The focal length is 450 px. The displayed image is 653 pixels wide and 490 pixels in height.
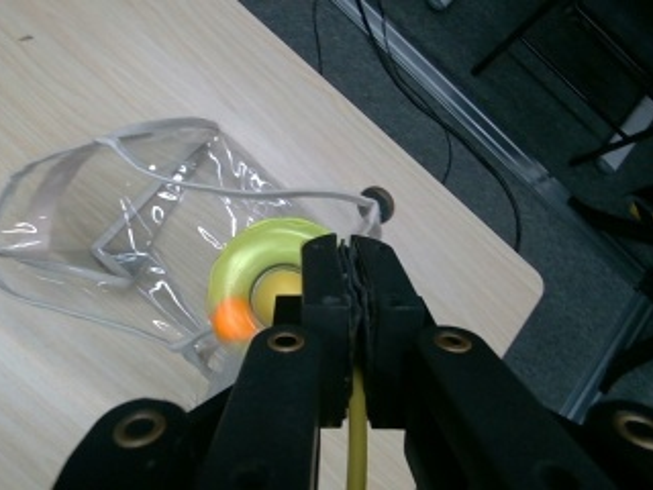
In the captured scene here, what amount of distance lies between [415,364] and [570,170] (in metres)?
1.576

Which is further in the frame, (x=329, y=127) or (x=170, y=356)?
(x=329, y=127)

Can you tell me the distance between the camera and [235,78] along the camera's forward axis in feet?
1.795

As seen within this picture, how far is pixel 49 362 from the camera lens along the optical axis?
455mm

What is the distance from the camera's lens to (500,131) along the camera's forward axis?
4.578 ft

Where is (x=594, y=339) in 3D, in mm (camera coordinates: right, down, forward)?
(805, 286, 1366)

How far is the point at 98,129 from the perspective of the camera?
0.499 metres

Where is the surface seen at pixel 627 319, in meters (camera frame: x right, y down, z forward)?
(0.925, 0.230, 1.403)

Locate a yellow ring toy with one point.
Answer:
(266,266)

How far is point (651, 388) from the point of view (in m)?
1.391

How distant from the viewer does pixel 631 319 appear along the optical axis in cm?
140.6

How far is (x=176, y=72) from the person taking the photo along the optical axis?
53.0cm

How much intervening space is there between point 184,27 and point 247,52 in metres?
0.082

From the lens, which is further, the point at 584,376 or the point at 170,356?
the point at 584,376

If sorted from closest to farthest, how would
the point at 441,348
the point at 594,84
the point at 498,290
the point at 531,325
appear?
the point at 441,348, the point at 498,290, the point at 531,325, the point at 594,84

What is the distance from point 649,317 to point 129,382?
1.548m

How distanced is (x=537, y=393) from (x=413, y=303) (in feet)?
4.632

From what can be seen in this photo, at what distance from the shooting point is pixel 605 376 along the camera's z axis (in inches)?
53.35

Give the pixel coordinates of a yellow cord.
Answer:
(356, 429)
